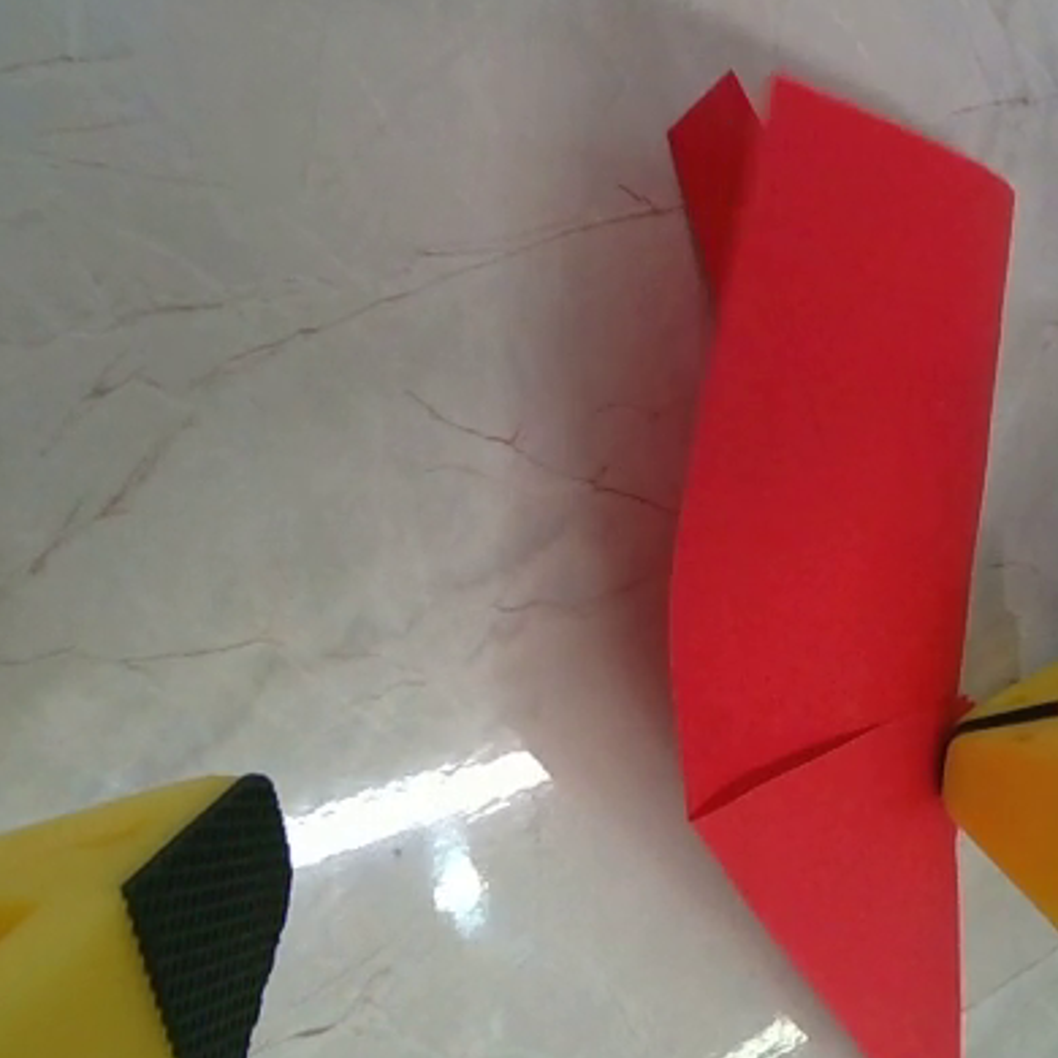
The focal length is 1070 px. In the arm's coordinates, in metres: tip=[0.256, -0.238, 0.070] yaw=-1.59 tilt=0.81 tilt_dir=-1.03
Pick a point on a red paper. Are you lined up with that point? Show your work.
Red paper: at (842, 429)
Spot straight below the gripper: (393, 692)
Offset right in the image: about 0.075 m
Offset up in the image: about 0.029 m
Image right, in the arm's axes = (cos(yaw), sin(yaw)) = (cos(-1.59), sin(-1.59)) = (-0.019, -1.000)
Image up, in the arm's axes = (-sin(yaw), cos(yaw)) = (1.000, -0.019)
Move = offset right * image right + offset up * image up = 0.075 * (-0.019, -1.000) + 0.029 * (1.000, -0.019) = (0.028, -0.076) m
New position = tip + move = (0.256, -0.238) + (0.028, -0.076) = (0.284, -0.314) m
Distance to move = sqrt(0.028^2 + (-0.076)^2) = 0.081 m
Lined up (within 0.02 m)? 0.081 >= 0.02, so no
